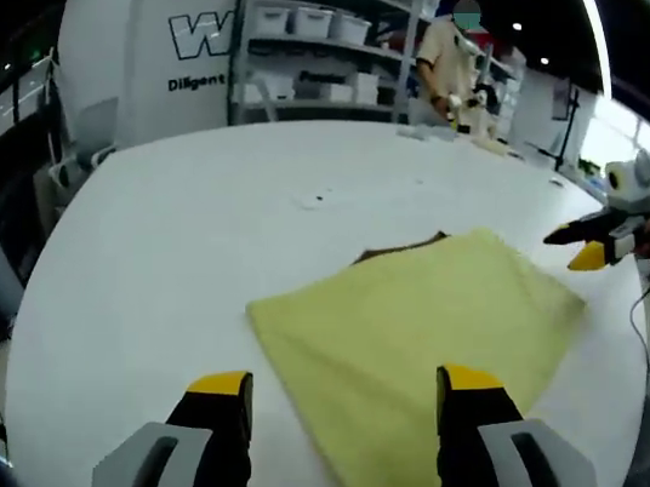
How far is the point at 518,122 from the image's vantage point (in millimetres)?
3802

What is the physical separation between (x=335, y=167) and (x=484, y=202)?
12.36 inches

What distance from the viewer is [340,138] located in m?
0.69

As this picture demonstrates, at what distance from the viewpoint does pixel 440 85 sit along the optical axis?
118.5cm

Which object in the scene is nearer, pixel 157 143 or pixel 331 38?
pixel 157 143

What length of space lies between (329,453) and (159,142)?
2.837ft

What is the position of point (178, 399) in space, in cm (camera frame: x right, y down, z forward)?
(-10.6, 10.7, 13.6)

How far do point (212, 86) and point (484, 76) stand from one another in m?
3.33

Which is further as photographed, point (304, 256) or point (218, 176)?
point (218, 176)

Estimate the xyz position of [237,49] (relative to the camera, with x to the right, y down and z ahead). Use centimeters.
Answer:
(-81.1, -172.7, 170.8)

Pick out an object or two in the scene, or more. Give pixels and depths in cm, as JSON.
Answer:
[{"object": "person", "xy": [449, 61], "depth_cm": 110.4}, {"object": "dark brown template", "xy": [400, 247], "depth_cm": 29.2}, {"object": "desk stand grey shelves", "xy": [325, 55], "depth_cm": 218.2}, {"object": "white desk", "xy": [167, 242], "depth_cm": 27.0}, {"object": "folded yellow garment", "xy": [422, 327], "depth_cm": 19.9}]

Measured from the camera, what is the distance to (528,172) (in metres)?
0.85

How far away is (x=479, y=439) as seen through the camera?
0.05m

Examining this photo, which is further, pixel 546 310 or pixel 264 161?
pixel 264 161

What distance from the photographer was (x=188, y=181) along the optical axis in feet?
1.33

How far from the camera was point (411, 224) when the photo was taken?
345mm

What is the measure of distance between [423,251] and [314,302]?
0.495 feet

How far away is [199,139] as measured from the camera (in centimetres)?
64.1
